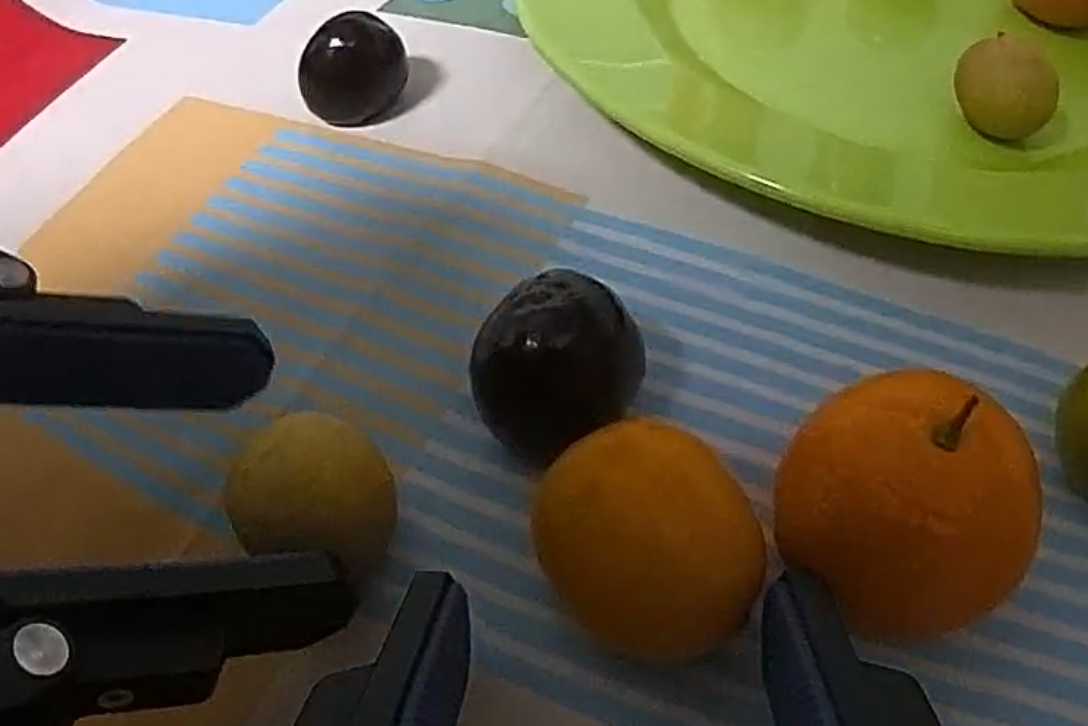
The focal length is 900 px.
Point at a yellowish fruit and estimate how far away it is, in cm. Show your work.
Position in the image: (646, 538)
Edge pixels: (588, 435), (710, 649)
Apparent span = sqrt((710 - 588)^2 + (649 - 435)^2) = 246 px
True span: about 3.4 cm
Depth = focal length * true span / apparent span = 900 * 3.4 / 246 = 12.4 cm
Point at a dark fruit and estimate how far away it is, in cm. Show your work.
Position in the image: (557, 354)
Edge pixels: (478, 408), (629, 313)
Apparent span = sqrt((629 - 478)^2 + (408 - 313)^2) = 178 px
True span: about 2.9 cm
Depth = focal length * true span / apparent span = 900 * 2.9 / 178 = 14.7 cm
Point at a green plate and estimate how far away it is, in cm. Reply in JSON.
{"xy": [808, 89], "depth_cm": 21.4}
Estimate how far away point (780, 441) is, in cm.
15.4
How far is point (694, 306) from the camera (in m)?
0.173
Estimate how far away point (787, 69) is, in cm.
21.9
